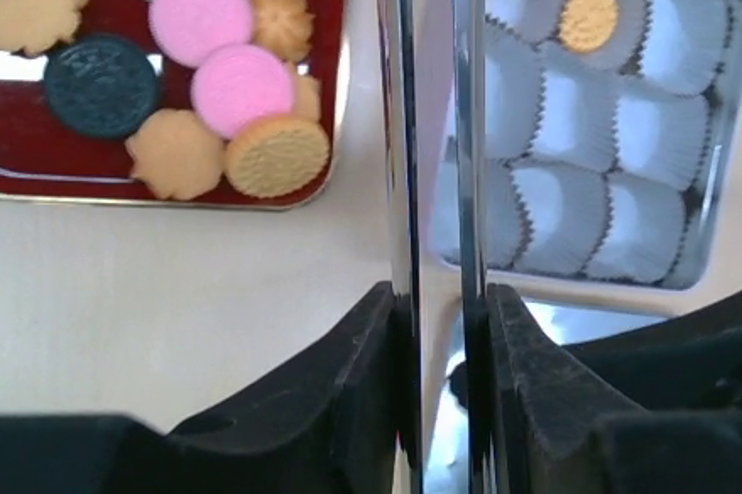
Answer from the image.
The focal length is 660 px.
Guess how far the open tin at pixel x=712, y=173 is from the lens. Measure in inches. Around 15.6 in.
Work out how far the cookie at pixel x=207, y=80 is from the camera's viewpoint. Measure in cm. I'd say 29.0 cm.
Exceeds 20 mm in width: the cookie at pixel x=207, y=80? Yes
